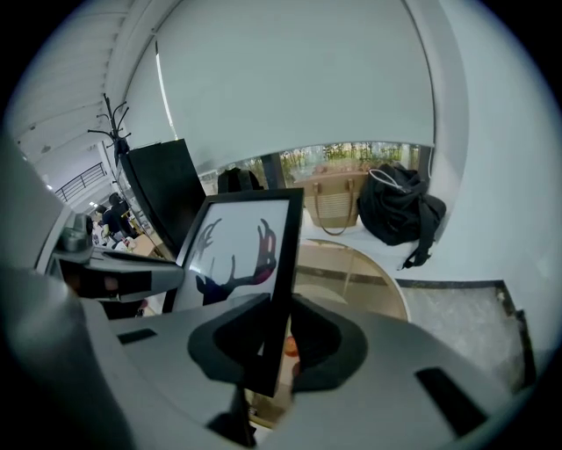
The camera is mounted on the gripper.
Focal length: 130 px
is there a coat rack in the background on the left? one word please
yes
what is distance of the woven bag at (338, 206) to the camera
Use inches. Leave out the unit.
23.6
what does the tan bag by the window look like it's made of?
woven straw or wicker
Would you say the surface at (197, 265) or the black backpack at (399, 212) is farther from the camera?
black backpack at (399, 212)
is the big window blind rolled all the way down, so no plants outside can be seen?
no, some greenery shows below the blind.
